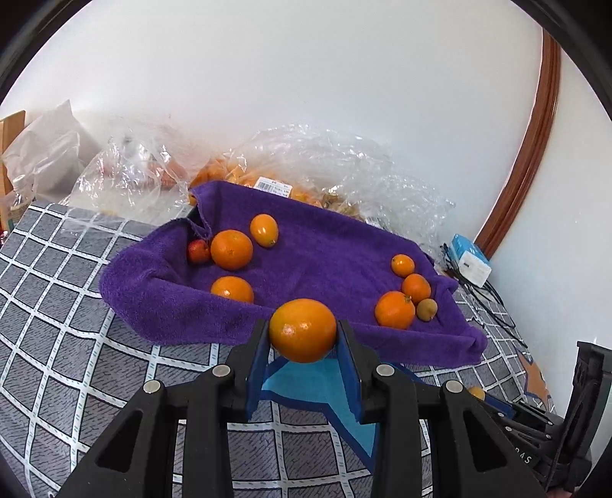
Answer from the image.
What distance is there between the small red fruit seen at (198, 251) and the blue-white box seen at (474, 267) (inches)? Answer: 20.9
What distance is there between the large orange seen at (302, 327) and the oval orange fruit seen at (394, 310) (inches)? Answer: 5.5
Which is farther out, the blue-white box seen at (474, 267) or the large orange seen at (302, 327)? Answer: blue-white box
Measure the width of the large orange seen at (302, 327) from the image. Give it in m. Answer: 0.032
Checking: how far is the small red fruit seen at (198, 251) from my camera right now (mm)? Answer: 193
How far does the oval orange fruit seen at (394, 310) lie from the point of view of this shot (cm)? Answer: 21.0
